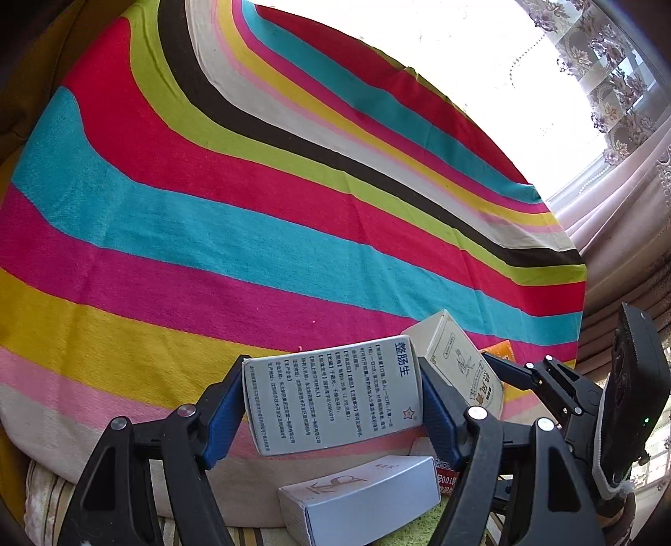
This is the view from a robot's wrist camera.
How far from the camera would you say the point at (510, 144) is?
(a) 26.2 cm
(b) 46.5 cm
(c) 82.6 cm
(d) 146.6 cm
(b)
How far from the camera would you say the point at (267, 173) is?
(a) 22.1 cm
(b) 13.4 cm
(a)
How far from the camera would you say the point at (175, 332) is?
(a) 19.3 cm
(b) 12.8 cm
(b)
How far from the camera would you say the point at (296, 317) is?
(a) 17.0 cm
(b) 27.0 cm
(a)
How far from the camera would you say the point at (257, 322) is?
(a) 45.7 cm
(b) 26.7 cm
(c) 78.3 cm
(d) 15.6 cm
(d)
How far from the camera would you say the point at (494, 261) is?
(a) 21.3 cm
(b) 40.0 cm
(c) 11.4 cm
(b)
